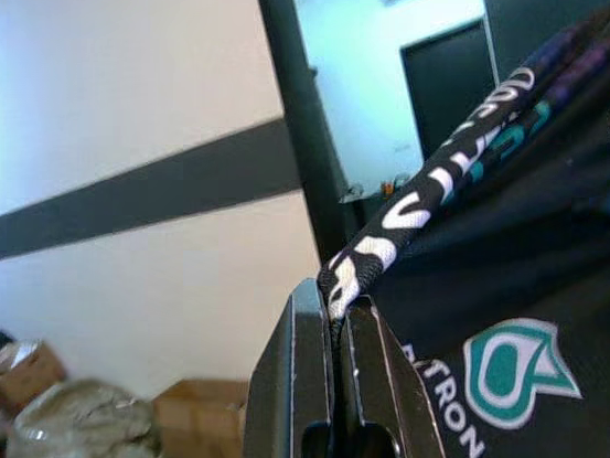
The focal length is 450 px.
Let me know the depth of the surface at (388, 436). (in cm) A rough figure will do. Roughly 7 cm from the viewpoint.
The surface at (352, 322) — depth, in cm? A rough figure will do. 9 cm, roughly.
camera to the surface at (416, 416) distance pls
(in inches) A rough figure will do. The camera is 3 in from the surface at (416, 416).
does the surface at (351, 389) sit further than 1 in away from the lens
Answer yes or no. yes
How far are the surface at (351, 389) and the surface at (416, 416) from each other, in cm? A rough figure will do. Straight line: 1 cm.
